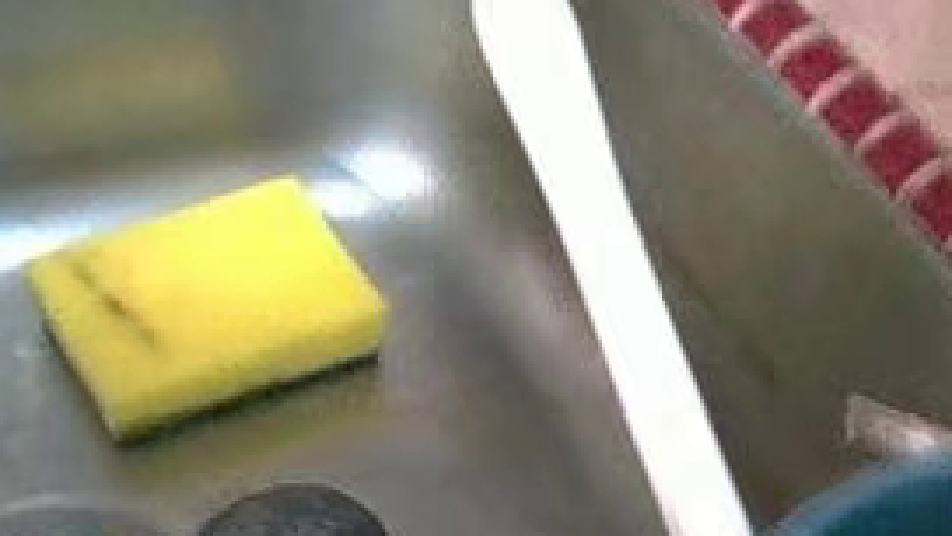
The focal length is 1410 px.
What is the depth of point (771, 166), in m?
0.375
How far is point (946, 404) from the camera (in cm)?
32.9
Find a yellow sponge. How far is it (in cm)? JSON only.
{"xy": [229, 296], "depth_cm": 44.9}
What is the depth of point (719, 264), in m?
0.405
